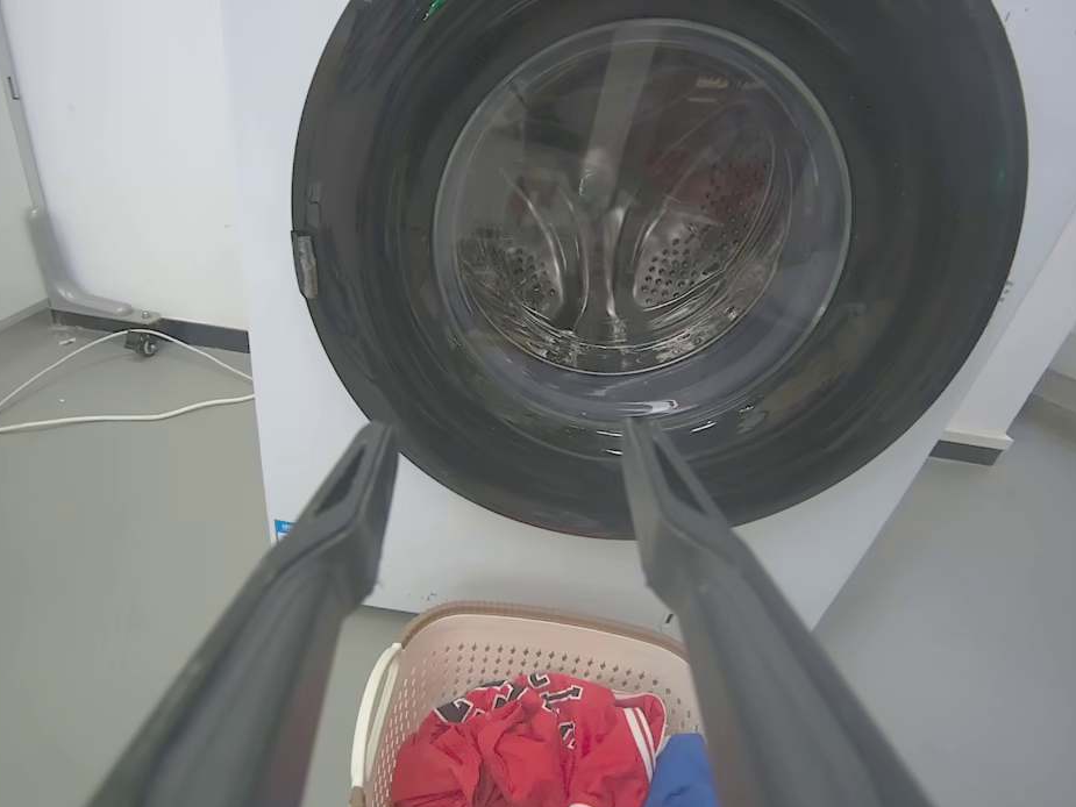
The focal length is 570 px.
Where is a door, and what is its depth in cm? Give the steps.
Position in the image: (941, 234)
Edge pixels: (296, 269), (1009, 269)
Apparent size = 1009 − 296 = 713 px
Actual size ≈ 49.3 cm
Distance = focal length × actual size ÷ apparent size = 570 × 49.3 ÷ 713 = 39.4 cm
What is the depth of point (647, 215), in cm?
45.6
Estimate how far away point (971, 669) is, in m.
0.742
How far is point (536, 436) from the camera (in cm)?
49.9
